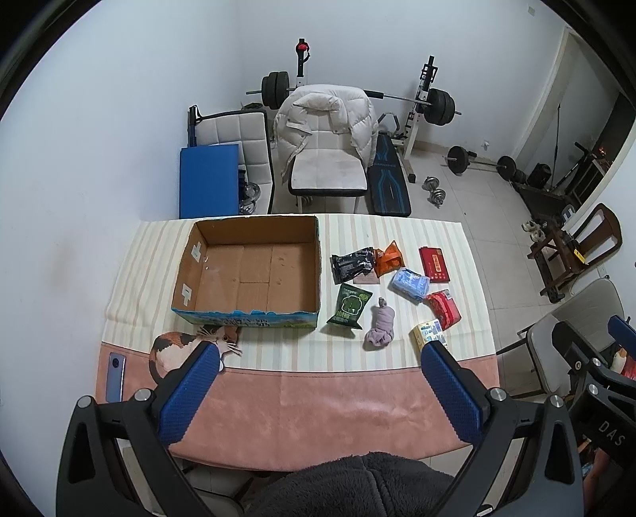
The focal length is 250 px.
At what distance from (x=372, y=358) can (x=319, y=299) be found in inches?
7.66

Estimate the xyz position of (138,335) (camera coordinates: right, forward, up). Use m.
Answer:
(-0.501, 0.520, -0.181)

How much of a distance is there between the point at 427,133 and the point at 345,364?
2377mm

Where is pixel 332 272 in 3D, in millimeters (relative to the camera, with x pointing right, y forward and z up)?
(33, 636, -8)

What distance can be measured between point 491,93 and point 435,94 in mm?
841

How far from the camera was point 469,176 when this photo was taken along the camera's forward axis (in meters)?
2.02

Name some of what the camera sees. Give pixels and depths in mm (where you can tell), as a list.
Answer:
- jacket (363, 123): 1193 mm
- plush cat (187, 346)
- blue phone (115, 378)
- bundled purple cloth (380, 330): 530 mm
- empty open cardboard box (254, 275): 616 mm

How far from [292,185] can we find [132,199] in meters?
0.79

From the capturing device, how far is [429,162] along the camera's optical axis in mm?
2048

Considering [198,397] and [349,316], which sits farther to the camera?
[349,316]

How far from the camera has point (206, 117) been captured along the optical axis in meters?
0.92

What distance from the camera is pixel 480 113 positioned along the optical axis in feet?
5.38

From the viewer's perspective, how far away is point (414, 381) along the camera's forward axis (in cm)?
49.9

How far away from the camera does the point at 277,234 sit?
0.63 meters

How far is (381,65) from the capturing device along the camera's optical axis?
1.41m

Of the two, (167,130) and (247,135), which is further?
(247,135)

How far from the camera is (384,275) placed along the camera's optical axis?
2.084 ft

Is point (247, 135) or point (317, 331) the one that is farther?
point (247, 135)
